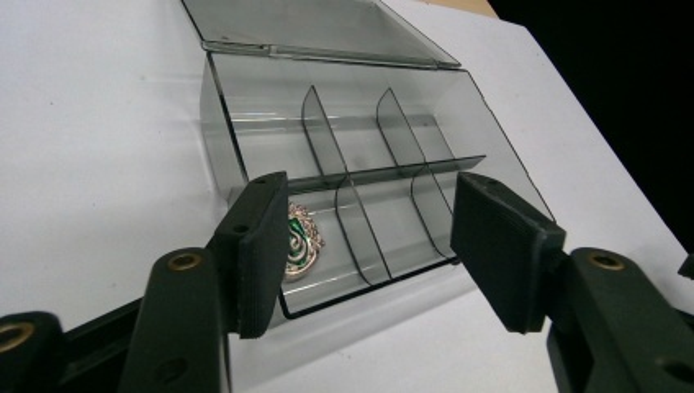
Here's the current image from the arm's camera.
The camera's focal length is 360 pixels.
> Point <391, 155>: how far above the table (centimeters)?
Approx. 0.0cm
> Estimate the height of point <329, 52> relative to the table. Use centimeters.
Approx. 4.4cm
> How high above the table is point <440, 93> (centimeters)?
Approx. 2.2cm
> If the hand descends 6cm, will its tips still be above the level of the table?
Yes
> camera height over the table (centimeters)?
Approx. 16.8cm
